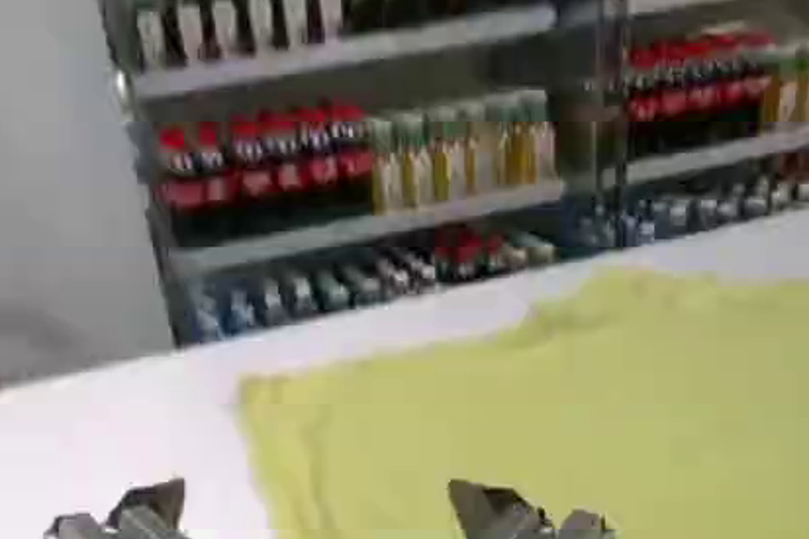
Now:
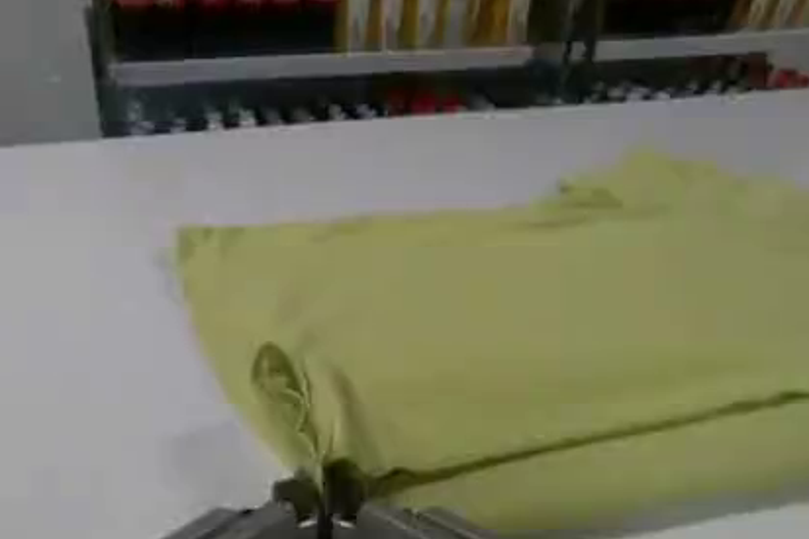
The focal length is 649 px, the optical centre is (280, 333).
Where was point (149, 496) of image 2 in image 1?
out of view
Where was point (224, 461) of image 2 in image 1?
out of view
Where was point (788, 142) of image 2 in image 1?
out of view
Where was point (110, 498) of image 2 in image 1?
out of view
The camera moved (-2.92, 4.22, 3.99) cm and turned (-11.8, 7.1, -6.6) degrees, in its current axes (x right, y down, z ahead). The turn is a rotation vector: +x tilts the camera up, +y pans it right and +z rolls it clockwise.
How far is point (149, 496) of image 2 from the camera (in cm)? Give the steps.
Same point in image 1: out of view, so can't triangulate
Depth ≈ 21.8 cm
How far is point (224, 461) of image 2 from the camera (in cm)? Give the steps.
Same point in image 1: out of view, so can't triangulate
Depth ≈ 23.1 cm
